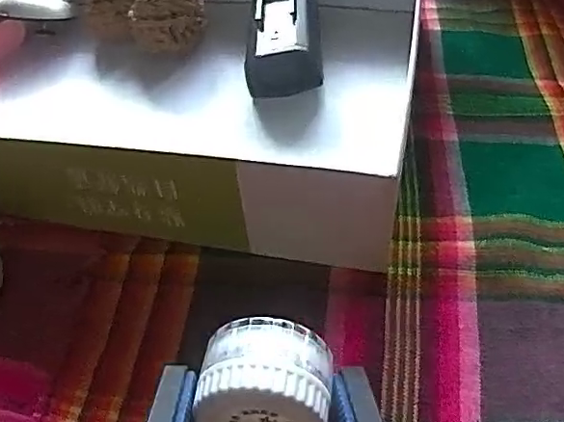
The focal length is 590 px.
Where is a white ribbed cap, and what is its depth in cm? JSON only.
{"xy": [263, 382], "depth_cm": 10.4}
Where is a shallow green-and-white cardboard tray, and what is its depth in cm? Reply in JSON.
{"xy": [70, 92], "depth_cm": 23.0}
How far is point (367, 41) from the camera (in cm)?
22.8
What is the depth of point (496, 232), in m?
0.16
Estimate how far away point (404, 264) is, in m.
0.16
